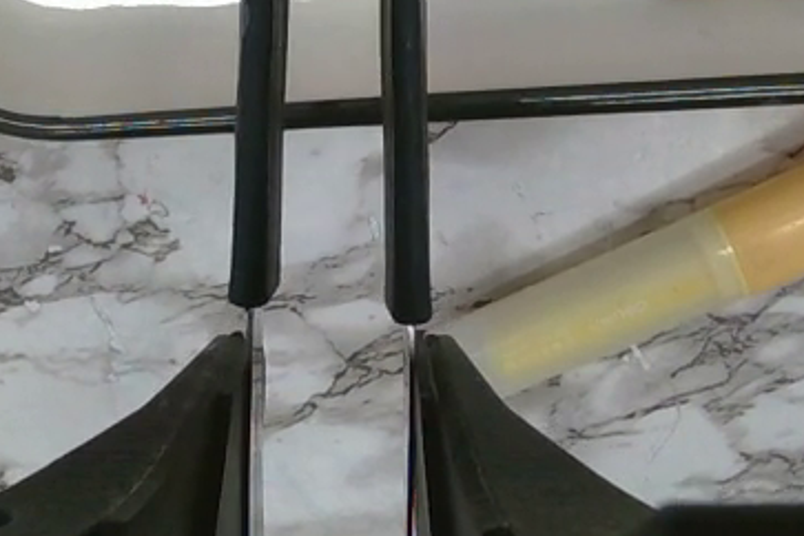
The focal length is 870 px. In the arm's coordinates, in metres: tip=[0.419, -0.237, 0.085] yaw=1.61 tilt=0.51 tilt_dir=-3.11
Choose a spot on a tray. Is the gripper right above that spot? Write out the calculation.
Tray: pixel (656, 102)
Where the gripper would land: (347, 225)
Gap right in the image ≈ 0.065 m
Gap up in the image ≈ 0.033 m
Image right, in the arm's axes = (cos(yaw), sin(yaw)) = (cos(1.61), sin(1.61)) = (-0.039, 0.999)
Image up, in the arm's axes = (-sin(yaw), cos(yaw)) = (-0.999, -0.039)
Move = gap right · image right + gap up · image up = 0.065 · (-0.039, 0.999) + 0.033 · (-0.999, -0.039) = (-0.036, 0.064) m
New position = tip + move = (0.419, -0.237) + (-0.036, 0.064) = (0.383, -0.173) m
Distance to move = √((-0.036)² + 0.064²) = 0.073 m
Lined up (within 0.02 m)? 0.073 ≥ 0.02, so no
